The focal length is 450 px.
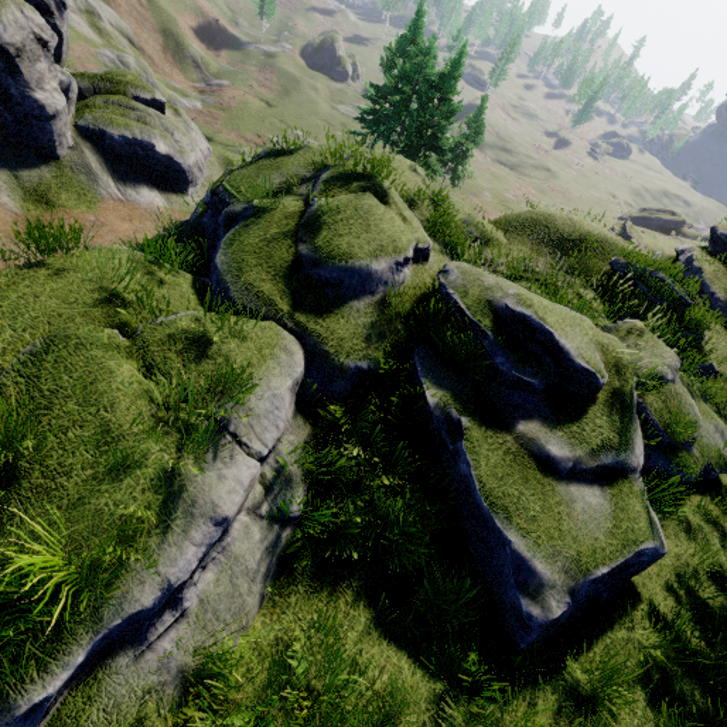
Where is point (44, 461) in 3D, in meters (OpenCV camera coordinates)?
(-3.04, 0.92, 4.67)

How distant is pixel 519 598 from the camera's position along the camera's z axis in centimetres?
601

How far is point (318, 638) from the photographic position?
20.4 feet

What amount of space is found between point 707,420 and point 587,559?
6470mm

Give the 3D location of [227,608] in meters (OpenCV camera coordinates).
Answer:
(-1.64, 2.97, 5.89)

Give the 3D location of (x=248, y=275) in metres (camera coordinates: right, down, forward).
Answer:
(-1.93, -1.53, 7.76)

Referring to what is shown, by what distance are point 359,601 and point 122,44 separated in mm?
70272

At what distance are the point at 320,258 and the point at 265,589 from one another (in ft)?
16.8

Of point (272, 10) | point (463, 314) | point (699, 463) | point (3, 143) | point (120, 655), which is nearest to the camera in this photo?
point (120, 655)

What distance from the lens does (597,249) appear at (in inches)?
595

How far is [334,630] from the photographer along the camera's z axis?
250 inches

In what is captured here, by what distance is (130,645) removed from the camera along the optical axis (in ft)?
15.9

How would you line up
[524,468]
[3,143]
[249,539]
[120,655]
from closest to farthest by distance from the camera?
[120,655] → [249,539] → [524,468] → [3,143]

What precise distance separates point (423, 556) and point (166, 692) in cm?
347

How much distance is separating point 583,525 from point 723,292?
15954 millimetres

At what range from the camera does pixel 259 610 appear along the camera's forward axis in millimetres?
6348

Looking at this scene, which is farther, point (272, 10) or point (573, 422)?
point (272, 10)

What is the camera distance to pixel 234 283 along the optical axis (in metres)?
7.65

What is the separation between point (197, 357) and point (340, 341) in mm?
2557

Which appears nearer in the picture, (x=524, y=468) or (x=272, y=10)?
(x=524, y=468)

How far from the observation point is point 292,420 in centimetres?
741

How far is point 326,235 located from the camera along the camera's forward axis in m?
8.16

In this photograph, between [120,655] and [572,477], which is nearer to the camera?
[120,655]
